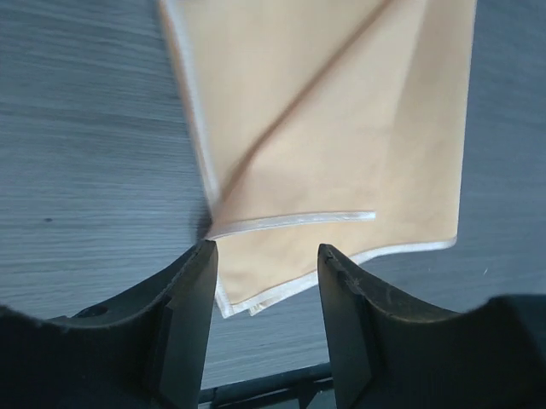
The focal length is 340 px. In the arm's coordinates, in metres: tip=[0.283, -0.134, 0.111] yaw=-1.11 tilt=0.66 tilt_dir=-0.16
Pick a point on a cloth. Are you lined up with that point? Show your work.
Cloth: at (325, 106)
Where the gripper would land if lowered vertically: (208, 187)
Error right in the picture ≈ 0.091 m
Error up in the picture ≈ 0.053 m
Picture right, in the arm's axes = (cos(yaw), sin(yaw)) = (cos(-1.11), sin(-1.11)) = (0.445, -0.896)
Picture up, in the arm's axes = (-sin(yaw), cos(yaw)) = (0.896, 0.445)
Move = error right · picture right + error up · picture up = 0.091 · (0.445, -0.896) + 0.053 · (0.896, 0.445) = (0.088, -0.058) m
New position = tip + move = (0.283, -0.134) + (0.088, -0.058) = (0.371, -0.192) m
Distance to move = √(0.088² + (-0.058)²) = 0.105 m
Lined up (within 0.02 m)? 0.105 ≥ 0.02, so no
